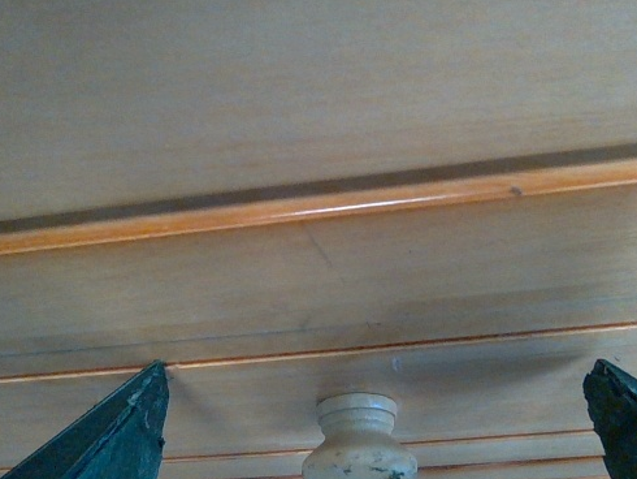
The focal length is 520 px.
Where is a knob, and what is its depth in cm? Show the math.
Position in the image: (356, 447)
Endpoints: (324, 440), (416, 463)
Size in the image = sqrt((416 - 324)^2 + (463 - 440)^2) = 95 px
Actual size: about 2.0 cm
Distance = focal length * actual size / size in the image = 520 * 2.0 / 95 = 10.9 cm
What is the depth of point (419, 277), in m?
0.07
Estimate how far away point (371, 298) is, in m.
0.08
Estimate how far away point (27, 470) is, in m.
0.07
